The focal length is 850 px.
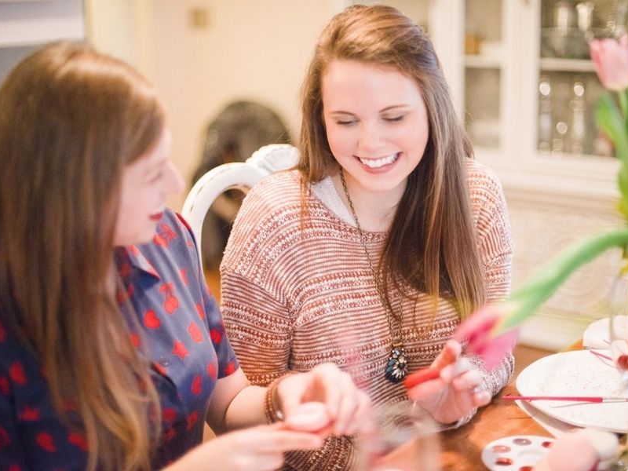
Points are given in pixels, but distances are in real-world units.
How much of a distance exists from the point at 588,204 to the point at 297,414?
8.26 ft

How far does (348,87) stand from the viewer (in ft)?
4.94

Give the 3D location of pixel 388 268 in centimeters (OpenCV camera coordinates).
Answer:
(14, 6, 160)

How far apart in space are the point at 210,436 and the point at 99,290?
5.35 feet

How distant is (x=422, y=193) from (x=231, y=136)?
266 cm

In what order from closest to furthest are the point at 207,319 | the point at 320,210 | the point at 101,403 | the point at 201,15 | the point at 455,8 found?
1. the point at 101,403
2. the point at 207,319
3. the point at 320,210
4. the point at 455,8
5. the point at 201,15

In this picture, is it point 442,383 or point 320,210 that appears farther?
point 320,210

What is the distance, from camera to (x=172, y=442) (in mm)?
1249

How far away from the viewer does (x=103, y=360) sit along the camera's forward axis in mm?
1063

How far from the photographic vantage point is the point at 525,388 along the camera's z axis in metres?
1.36

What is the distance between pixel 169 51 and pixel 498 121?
1.89 metres

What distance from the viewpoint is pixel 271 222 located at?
1563mm

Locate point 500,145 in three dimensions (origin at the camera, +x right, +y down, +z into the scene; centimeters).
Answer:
(77, -37, 352)

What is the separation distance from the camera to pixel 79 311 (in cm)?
105

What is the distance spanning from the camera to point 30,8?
295cm

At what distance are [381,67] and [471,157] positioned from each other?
380 millimetres

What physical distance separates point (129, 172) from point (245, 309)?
54 centimetres

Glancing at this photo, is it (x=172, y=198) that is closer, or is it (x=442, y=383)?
(x=442, y=383)

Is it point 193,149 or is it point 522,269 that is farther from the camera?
point 193,149

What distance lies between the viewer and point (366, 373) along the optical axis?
1.56 metres

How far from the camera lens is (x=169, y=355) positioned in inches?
47.7

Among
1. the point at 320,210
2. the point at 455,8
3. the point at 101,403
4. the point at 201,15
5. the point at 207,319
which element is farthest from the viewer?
the point at 201,15

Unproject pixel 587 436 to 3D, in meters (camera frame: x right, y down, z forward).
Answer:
(0.33, 0.24, 1.02)
